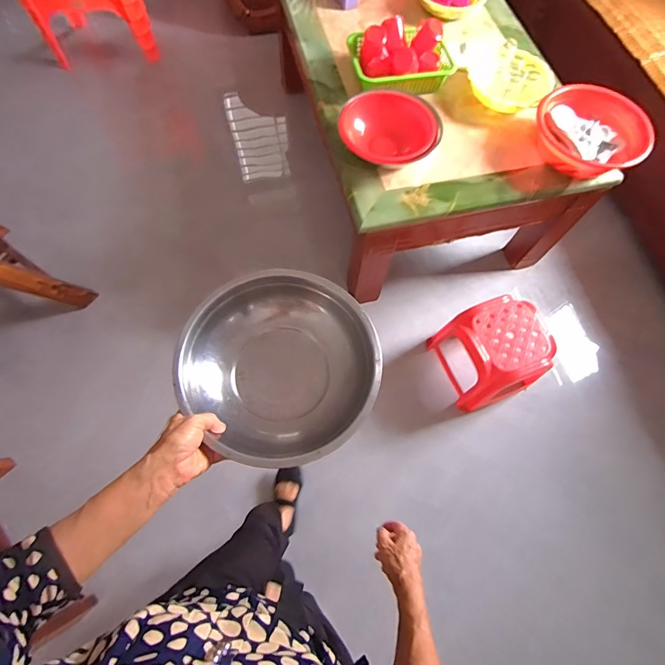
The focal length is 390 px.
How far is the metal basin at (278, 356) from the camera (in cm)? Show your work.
Endpoints: (173, 365), (383, 365)
Physical span ≈ 29.1 cm
Span in the image = 383 - 173 = 210 px
Depth = focal length * physical span / span in the image = 390 * 29.1 / 210 = 54.0 cm
